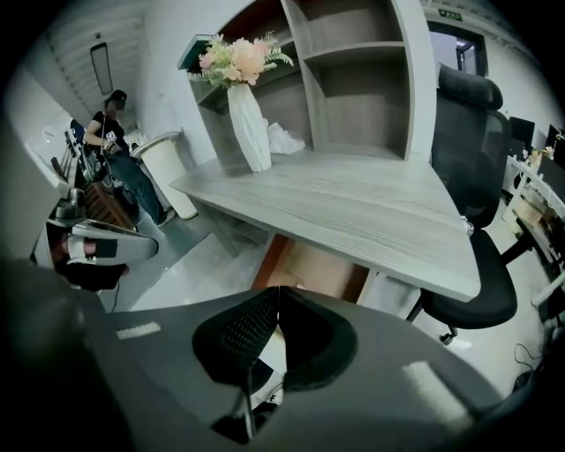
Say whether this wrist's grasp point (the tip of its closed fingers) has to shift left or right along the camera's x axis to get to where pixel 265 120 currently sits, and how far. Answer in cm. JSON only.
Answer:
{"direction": "left", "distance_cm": 6.5}

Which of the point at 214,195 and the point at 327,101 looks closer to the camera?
the point at 214,195

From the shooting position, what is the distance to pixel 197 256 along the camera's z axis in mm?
834

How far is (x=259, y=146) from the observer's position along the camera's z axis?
0.28 m

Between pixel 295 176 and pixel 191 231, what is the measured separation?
103.4cm

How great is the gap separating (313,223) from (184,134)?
156.3 cm

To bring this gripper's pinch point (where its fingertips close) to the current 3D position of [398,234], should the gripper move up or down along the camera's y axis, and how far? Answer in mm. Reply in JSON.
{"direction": "up", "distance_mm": 41}

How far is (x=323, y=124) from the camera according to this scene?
35.7 cm

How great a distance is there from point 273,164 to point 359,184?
0.24 m

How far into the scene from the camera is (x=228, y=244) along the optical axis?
0.94 m

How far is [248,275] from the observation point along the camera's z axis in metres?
0.89

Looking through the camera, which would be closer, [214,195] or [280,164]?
[214,195]

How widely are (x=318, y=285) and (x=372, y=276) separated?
105mm

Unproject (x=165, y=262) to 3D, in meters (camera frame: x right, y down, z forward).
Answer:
(-0.812, 0.285, 0.746)

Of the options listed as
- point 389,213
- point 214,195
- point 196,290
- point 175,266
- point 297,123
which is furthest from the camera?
point 196,290

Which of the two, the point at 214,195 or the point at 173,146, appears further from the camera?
the point at 173,146

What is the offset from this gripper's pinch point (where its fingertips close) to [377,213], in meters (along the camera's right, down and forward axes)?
(0.121, -0.064, 0.031)

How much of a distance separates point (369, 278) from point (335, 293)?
79 mm

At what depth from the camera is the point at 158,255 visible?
81.3cm

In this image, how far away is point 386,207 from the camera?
0.14 m

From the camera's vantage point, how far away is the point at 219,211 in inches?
31.87

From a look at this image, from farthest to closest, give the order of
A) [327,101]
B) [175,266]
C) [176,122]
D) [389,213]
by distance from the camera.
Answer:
[176,122] → [175,266] → [327,101] → [389,213]

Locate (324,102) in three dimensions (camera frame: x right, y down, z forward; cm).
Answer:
(13.8, -38.0, 33.0)

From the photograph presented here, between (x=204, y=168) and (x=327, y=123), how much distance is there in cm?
58.7

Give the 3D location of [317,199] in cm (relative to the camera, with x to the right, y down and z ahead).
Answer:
(5.1, -3.1, 18.3)

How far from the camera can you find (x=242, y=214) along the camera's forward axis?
19.9cm

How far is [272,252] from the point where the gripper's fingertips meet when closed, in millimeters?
157
